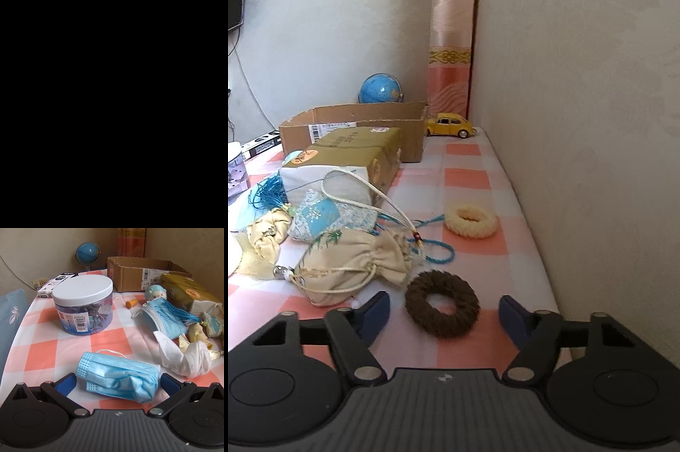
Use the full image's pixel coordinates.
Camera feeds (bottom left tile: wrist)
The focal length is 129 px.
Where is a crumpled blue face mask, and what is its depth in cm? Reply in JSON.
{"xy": [118, 376], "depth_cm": 12.2}
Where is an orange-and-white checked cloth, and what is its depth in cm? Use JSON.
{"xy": [107, 340], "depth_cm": 19.8}
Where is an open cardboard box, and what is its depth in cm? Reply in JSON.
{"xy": [137, 274], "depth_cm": 27.1}
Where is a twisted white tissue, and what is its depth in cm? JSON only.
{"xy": [185, 359], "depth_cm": 13.9}
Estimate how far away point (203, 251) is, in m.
0.308
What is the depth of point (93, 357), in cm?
12.9
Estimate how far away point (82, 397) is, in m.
0.135
